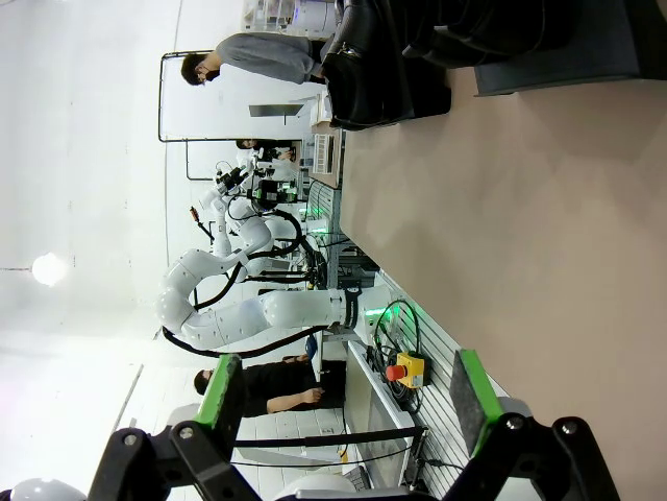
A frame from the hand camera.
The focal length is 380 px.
### How far from the camera would you say pixel (47,428) is, in centimeters?
The depth is 227 cm.

### Order pixel (653,217) and pixel (81,236) by distance to the camera: which is closest?
That's pixel (653,217).

### At which pixel can you see a tape measure, and how far away, in centimeters?
The camera can't see the tape measure from here.

### is the stand @ (551,52) behind pixel (545,390) depth-wise
Write 1 for yes and 0 for no.
0

